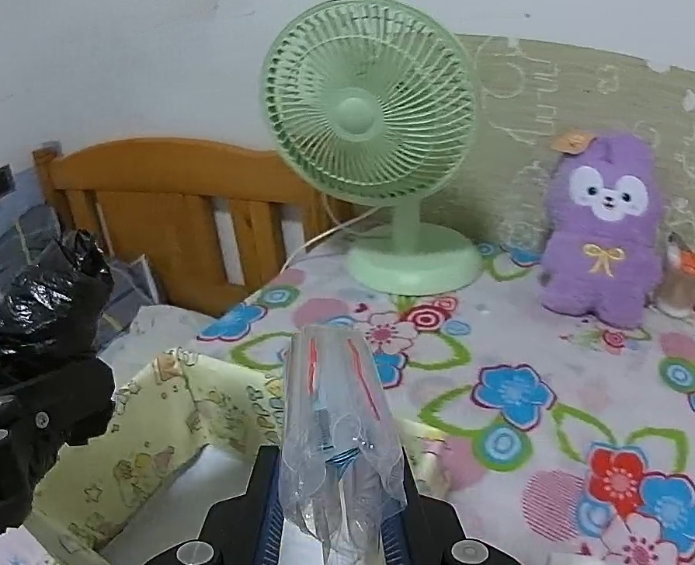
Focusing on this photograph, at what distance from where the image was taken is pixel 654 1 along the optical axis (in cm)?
39.9

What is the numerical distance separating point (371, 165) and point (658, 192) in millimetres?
330

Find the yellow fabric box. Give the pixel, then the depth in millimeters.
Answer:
(194,430), 330 millimeters

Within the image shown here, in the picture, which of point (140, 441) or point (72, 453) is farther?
point (140, 441)

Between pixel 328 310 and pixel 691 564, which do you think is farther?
pixel 328 310

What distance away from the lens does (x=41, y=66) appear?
38.85 inches

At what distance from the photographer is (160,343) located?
0.626m

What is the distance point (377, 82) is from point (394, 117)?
0.035 metres

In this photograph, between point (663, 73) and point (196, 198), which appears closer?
point (663, 73)

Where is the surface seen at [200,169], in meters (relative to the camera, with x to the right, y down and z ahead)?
(-0.264, -0.211, 0.830)

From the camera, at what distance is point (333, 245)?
2.205ft

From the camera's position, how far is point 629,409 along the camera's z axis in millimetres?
361

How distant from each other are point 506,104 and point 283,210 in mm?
416

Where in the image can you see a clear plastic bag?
(334, 430)

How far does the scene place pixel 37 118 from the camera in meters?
1.099

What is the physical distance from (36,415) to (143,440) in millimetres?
192

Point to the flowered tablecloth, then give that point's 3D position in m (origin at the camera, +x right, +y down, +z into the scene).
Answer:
(606,430), at (0.217, 0.117, 0.342)

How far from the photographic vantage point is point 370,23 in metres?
0.383

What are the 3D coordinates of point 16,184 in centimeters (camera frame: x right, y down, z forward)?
(-92.7, -30.8, 110.5)

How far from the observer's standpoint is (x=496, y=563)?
0.228 feet
